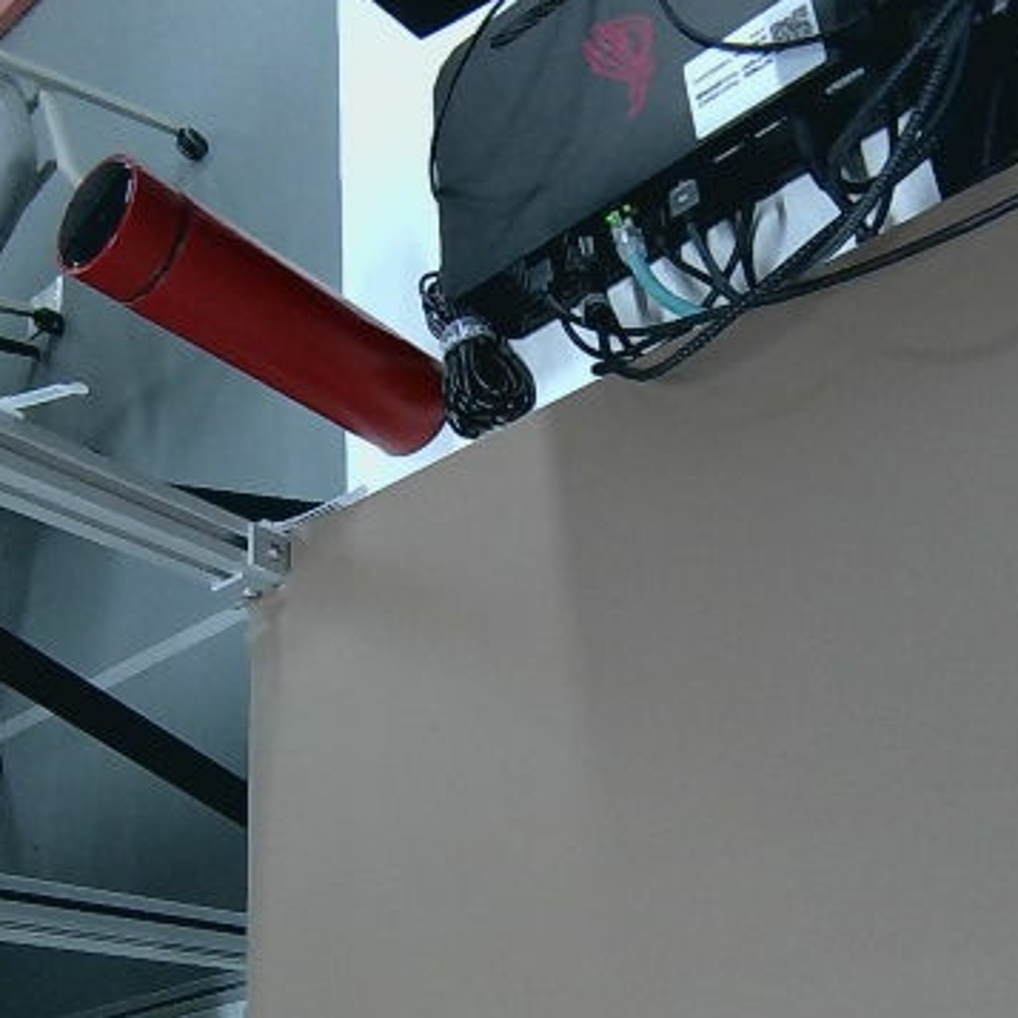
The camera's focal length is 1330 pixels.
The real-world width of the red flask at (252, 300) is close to 6.6 centimetres.
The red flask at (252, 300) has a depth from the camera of 73.2 centimetres.
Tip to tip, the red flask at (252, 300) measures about 24.2 centimetres.
